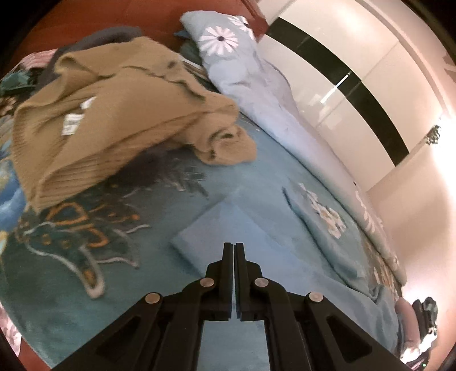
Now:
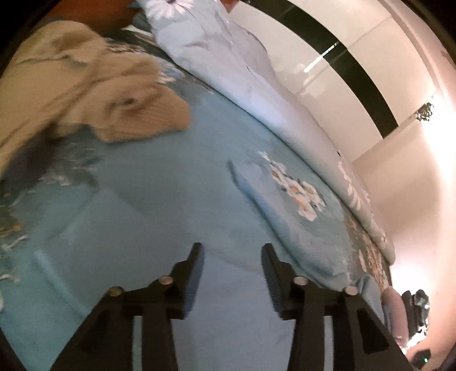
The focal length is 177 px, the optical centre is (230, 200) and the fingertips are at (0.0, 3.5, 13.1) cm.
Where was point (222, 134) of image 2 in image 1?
[274, 167]
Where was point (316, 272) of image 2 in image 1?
[344, 273]
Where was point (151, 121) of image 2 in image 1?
[235, 152]
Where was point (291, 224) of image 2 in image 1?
[328, 237]
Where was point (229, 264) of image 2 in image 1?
[298, 259]
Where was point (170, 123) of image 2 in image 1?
[246, 156]
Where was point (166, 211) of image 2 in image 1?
[256, 219]
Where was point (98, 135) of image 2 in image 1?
[198, 157]
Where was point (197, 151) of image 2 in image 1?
[263, 179]
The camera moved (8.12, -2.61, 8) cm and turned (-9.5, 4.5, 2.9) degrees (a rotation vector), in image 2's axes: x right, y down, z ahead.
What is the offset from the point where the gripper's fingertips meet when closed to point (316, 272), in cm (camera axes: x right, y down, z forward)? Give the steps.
Match in image 1: (344, 273)
Lens distortion: too large to triangulate
Depth by eye ≈ 24.5 cm
Right of the camera ≈ 14.0 cm
Down from the camera ≈ 11.6 cm
Offset = (right, down, depth) - fingertips = (14.0, 11.6, 24.5) - (0.0, 3.5, 13.1) = (14.0, 8.1, 11.4) cm
Between the fingers? no
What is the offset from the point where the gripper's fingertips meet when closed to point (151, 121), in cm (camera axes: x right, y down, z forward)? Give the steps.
Match in image 1: (235, 152)
Lens distortion: too large to triangulate
Depth by eye ≈ 18.6 cm
Right of the camera ≈ -9.7 cm
Down from the camera ≈ -9.8 cm
Offset = (right, down, depth) - fingertips = (-9.7, -9.8, 18.6) - (0.0, 3.5, 13.1) = (-9.7, -13.3, 5.5) cm
Between the fingers? no
